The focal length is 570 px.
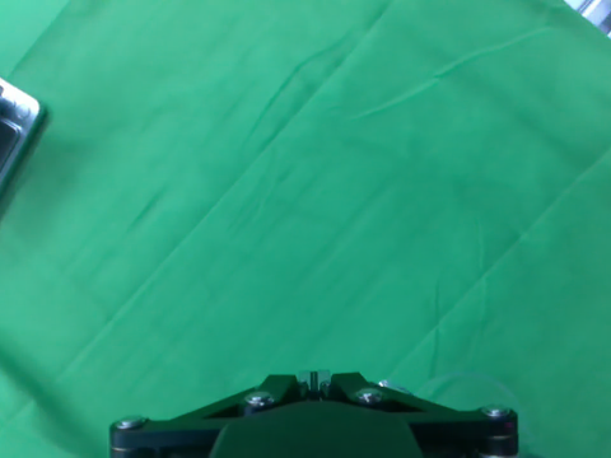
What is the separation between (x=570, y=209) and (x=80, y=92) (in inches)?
14.51

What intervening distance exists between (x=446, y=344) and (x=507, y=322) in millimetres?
47

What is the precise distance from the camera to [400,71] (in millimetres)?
411

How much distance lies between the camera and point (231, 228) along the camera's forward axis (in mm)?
432

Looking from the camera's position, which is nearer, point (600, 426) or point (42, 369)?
point (600, 426)

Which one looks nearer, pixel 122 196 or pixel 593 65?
pixel 593 65

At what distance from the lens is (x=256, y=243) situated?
431 mm

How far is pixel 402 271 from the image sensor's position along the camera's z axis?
42.1cm

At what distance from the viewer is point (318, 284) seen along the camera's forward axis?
1.404 feet

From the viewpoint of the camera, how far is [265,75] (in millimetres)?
422

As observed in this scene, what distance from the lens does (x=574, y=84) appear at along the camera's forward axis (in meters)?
0.40

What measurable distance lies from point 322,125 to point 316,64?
0.145 ft

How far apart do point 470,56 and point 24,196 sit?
347 millimetres

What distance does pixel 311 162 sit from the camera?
423 mm

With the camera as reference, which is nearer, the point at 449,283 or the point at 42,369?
the point at 449,283

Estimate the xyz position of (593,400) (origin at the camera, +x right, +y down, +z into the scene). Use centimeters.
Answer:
(20.8, 12.3, 41.1)

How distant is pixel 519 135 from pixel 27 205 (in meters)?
0.37

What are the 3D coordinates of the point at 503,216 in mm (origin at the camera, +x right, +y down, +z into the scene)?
(142, -9, 410)

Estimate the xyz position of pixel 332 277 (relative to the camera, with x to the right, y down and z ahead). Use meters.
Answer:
(0.020, 0.036, 0.427)

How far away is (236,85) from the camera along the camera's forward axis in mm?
425

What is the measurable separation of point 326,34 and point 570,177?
7.95 inches
